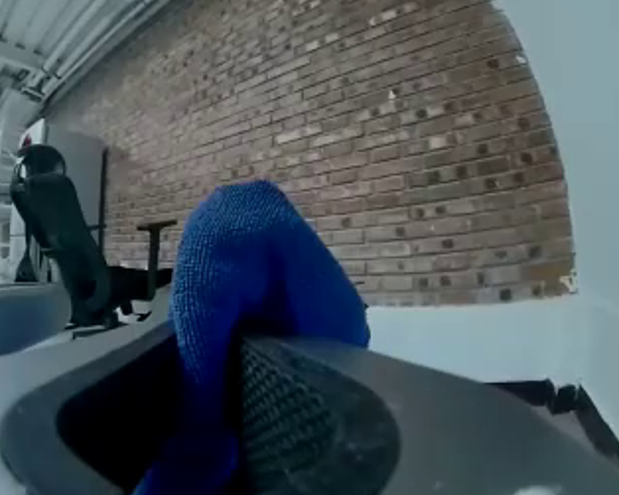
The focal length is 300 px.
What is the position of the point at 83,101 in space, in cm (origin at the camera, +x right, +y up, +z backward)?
(-209.9, 134.8, -203.9)

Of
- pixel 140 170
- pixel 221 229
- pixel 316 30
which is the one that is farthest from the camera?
pixel 140 170

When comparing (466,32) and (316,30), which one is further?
(316,30)

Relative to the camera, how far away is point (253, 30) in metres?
1.274

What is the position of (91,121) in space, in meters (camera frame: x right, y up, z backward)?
(-1.867, 1.063, -1.958)

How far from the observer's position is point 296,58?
120.3 cm

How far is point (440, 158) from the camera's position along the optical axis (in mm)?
1032

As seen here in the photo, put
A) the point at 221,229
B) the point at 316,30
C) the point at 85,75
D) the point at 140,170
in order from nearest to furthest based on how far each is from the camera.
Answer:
1. the point at 221,229
2. the point at 316,30
3. the point at 140,170
4. the point at 85,75

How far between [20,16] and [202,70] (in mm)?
2175

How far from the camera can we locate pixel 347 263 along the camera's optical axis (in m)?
1.189

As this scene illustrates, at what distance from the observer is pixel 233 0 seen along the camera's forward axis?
1305mm

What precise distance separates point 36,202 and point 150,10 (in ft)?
6.031

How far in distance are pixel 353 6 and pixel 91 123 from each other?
90.67 inches

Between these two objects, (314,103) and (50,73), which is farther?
(50,73)

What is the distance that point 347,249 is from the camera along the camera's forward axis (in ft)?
3.895

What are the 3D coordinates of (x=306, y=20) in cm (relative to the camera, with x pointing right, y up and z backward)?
(5.1, 103.2, -116.0)

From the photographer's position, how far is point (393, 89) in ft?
3.494

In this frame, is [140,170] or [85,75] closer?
[140,170]

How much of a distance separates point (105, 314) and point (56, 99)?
3.111 m

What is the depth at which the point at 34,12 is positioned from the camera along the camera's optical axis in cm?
133.0

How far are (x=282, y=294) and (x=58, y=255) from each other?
50.47 inches

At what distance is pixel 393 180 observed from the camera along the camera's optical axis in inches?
43.43

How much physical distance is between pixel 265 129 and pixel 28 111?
3.643m
